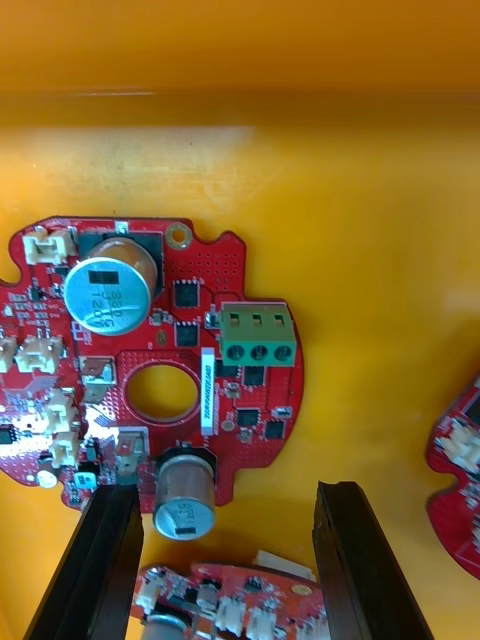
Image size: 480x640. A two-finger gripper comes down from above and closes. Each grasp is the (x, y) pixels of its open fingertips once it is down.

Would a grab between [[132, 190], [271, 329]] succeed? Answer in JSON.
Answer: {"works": false, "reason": "slips"}

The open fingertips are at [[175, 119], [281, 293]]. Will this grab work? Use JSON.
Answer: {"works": false, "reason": "misses"}

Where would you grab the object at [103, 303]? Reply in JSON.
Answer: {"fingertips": [[36, 226], [196, 321]]}

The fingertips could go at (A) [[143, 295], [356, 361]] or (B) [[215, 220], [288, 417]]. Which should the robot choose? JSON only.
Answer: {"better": "B", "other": "blocked"}

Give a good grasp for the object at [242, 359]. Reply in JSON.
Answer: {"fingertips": [[254, 389], [258, 260]]}

